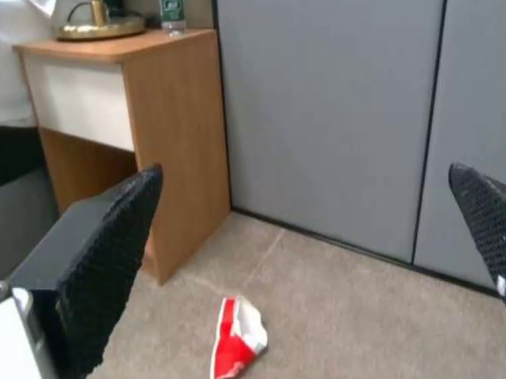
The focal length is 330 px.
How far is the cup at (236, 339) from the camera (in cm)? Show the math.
Real span ≈ 10.9 cm
Endpoints: (216, 336), (267, 345)
Span in pixels = √((267 - 216)² + (345 - 336)²) = 52 px
Depth = focal length · real span / span in pixels = 330 · 10.9 / 52 = 69.2 cm
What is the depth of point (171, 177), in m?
0.794
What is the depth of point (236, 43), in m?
0.836
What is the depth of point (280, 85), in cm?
81.3
